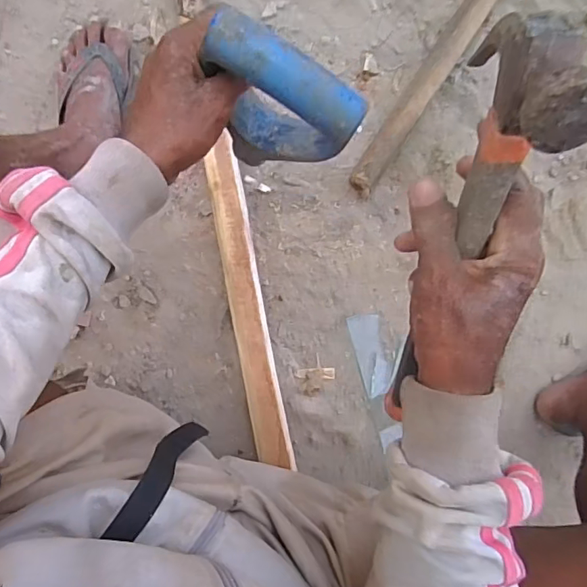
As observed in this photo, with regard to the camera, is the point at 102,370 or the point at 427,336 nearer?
the point at 427,336

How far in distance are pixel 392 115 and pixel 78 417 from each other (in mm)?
575

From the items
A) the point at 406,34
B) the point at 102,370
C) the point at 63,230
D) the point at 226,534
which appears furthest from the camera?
the point at 406,34

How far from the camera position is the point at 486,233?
30.9 cm

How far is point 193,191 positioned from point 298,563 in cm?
50.2

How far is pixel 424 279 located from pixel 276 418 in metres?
0.379

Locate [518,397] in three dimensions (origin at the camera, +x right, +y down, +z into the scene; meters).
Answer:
(0.326, 0.162, 0.780)

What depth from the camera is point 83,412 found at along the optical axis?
0.417 m

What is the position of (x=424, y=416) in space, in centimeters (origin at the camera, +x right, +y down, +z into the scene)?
(8.0, 8.0, 32.1)

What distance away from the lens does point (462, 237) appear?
0.314 meters

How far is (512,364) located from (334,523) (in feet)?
1.423

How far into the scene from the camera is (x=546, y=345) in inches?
31.79

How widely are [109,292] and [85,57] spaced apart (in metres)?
0.300

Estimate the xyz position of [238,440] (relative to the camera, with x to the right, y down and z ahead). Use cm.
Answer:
(-8.1, 20.9, 67.2)

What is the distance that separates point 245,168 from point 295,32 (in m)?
0.205

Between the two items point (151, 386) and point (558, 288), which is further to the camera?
point (558, 288)

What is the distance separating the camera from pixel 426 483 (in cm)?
30.9

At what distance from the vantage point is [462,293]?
30.6 cm

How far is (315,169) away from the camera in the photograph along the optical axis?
0.738 m

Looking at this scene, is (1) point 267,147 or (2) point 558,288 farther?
(2) point 558,288

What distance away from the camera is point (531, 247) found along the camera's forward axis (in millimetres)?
304

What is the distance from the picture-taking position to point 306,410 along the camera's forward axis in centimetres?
68.6

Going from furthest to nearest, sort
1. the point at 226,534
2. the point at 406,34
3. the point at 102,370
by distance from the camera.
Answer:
the point at 406,34 → the point at 102,370 → the point at 226,534
